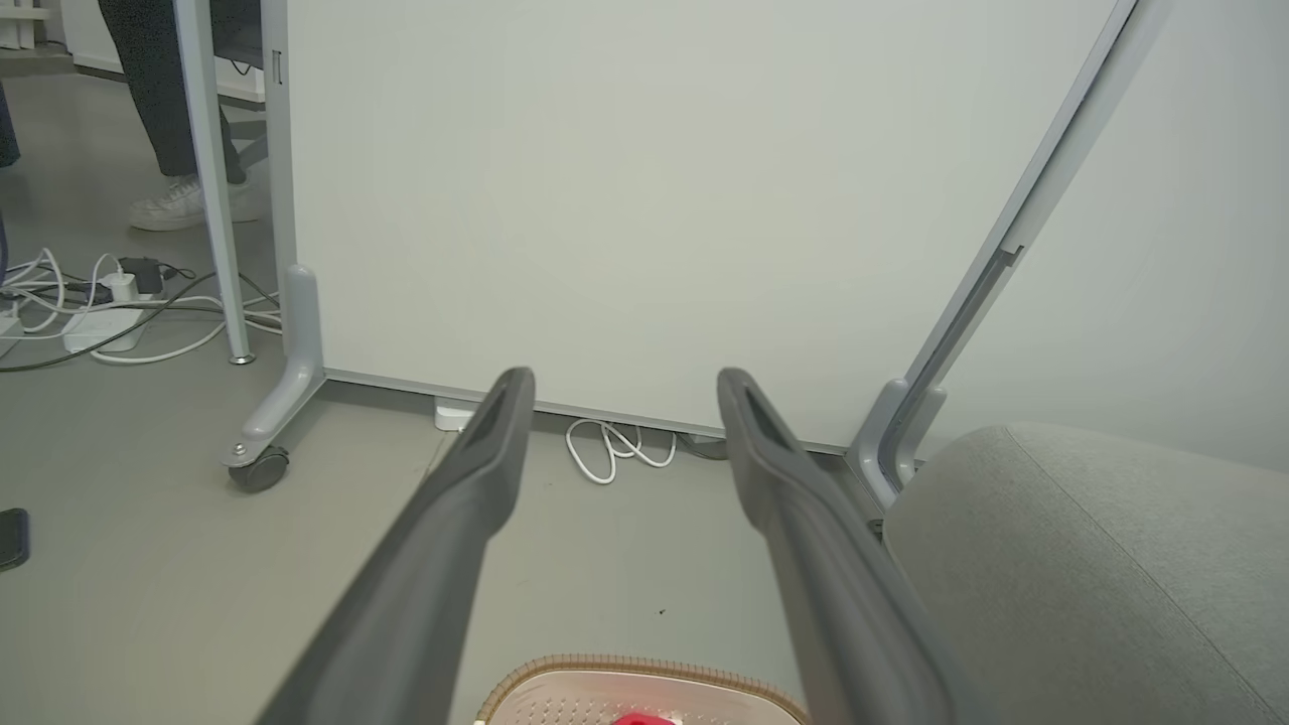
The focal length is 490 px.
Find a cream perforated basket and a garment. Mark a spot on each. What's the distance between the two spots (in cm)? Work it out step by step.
Cream perforated basket: at (570, 688), depth ≈ 40.6 cm
Garment: at (158, 89), depth ≈ 103.4 cm
Gap in the image plane ≈ 134.7 cm
Depth gap = 103.4 - 40.6 = 62.8 cm
Total distance = sqrt(gap in the image plane^2 + depth gap^2) = sqrt(134.7^2 + 62.8^2) = 148.6 cm
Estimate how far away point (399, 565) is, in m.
0.064
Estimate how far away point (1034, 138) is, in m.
0.642
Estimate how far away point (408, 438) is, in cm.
77.2
